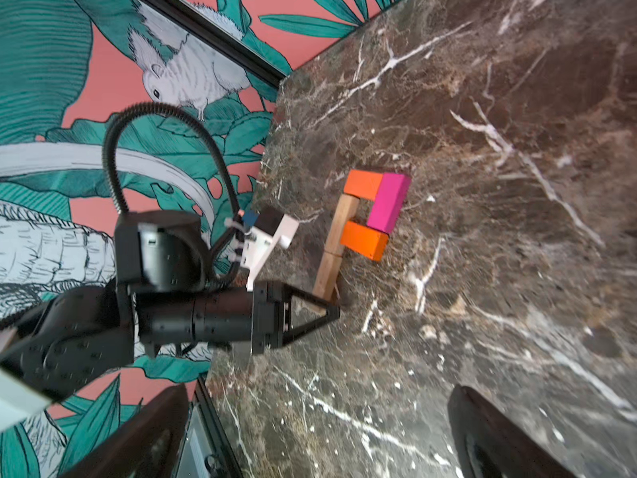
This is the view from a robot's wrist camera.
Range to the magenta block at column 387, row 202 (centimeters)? 29.9
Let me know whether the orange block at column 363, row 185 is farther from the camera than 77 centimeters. no
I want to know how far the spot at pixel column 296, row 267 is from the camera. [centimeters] 43.7
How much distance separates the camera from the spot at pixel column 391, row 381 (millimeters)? 266
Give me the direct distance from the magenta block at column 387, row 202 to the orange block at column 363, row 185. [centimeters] 4.7
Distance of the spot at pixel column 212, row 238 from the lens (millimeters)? 650
